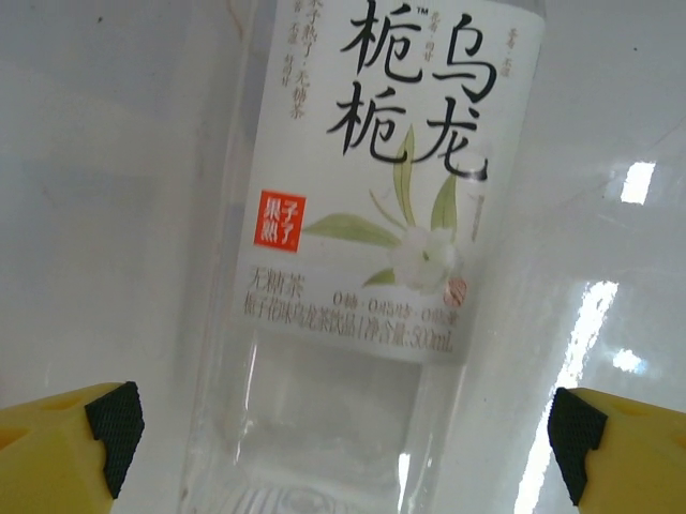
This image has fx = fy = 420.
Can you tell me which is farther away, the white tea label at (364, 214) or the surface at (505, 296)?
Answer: the surface at (505, 296)
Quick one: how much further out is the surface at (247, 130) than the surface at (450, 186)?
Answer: 53mm
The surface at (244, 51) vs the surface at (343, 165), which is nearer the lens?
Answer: the surface at (343, 165)
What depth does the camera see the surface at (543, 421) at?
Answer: 143mm
